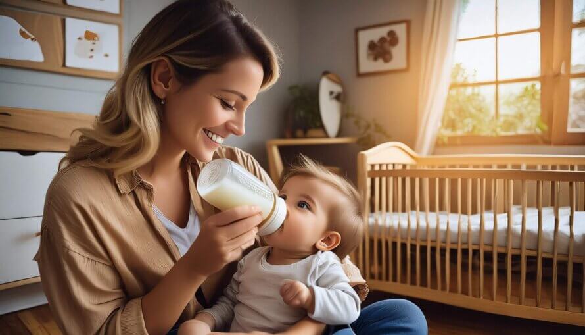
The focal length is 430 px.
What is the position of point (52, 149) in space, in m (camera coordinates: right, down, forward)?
(-1.22, -0.09, 2.21)

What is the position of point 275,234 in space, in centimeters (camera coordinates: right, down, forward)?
(-4, 15, 100)

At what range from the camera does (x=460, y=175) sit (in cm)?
210

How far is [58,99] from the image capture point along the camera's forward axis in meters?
2.34

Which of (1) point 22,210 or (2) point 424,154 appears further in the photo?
(2) point 424,154

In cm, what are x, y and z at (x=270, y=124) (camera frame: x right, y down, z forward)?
(-18, -36, 363)

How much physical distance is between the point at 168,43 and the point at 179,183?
38 cm

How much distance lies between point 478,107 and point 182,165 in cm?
252

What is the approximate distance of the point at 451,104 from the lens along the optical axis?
10.4 ft

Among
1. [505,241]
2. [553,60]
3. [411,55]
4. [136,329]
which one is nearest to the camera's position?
[136,329]

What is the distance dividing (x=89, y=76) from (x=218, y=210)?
5.50 feet

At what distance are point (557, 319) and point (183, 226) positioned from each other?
1.63 m

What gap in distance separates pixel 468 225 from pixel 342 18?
222 cm

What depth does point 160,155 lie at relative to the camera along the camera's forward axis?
3.60 ft

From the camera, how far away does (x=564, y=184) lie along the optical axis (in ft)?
8.83

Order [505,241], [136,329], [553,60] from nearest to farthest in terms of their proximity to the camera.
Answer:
[136,329], [505,241], [553,60]

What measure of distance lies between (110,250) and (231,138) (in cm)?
236

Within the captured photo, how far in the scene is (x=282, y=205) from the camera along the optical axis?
0.94 meters

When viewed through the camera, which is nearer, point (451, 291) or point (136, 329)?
point (136, 329)

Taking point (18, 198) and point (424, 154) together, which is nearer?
point (18, 198)

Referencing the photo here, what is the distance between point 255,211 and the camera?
2.68ft

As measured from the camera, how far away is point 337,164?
3707 millimetres

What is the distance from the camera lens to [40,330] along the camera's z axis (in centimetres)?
197
